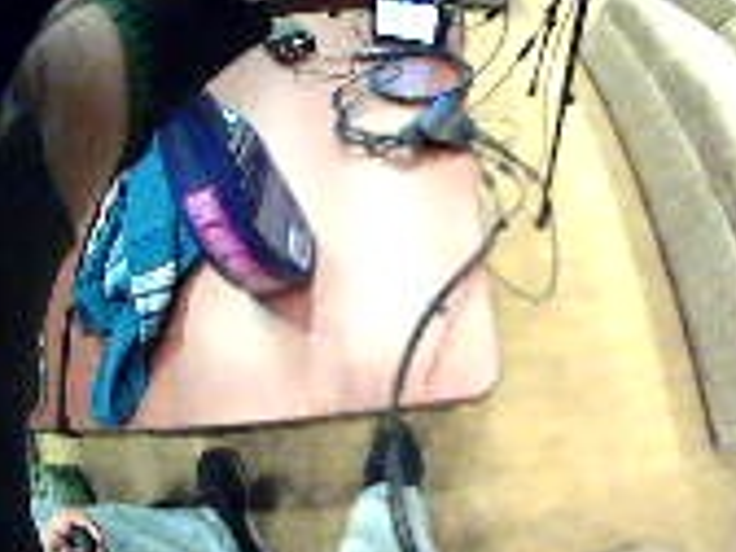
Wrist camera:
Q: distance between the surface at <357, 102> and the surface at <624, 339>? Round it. 86cm
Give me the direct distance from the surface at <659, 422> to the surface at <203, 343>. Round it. 101cm
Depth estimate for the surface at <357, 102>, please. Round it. 52cm
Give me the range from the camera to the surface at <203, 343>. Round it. 43cm
